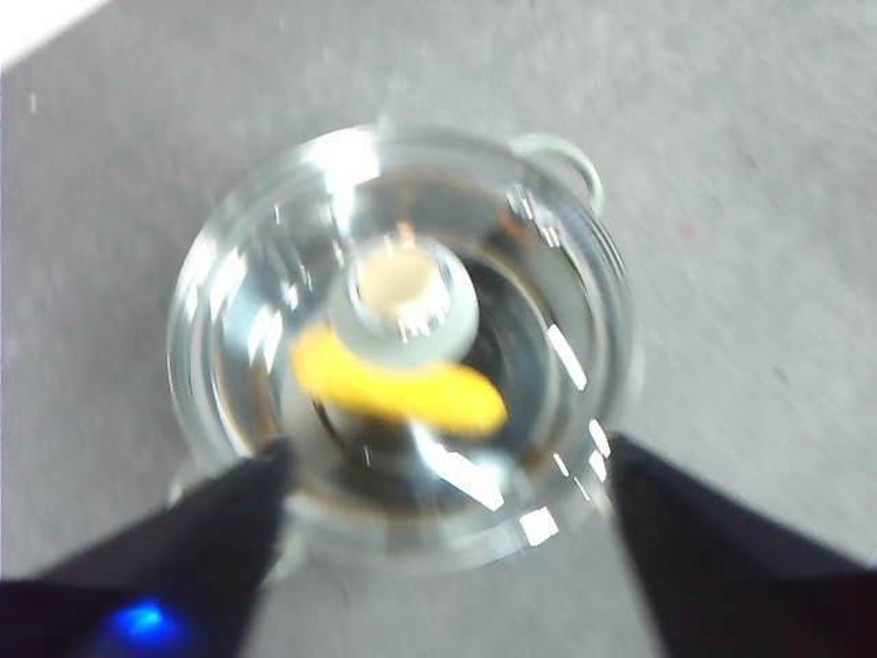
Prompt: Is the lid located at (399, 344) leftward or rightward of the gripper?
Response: Left.

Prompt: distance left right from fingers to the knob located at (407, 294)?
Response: Left 1.8 cm.

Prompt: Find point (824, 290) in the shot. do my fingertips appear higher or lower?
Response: Lower.

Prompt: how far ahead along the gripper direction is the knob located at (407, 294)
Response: About 14.9 cm.

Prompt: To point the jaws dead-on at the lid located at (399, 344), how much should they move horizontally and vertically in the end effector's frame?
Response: Left 2.3 cm; down 3.4 cm.

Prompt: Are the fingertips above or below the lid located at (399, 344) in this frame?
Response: Below.

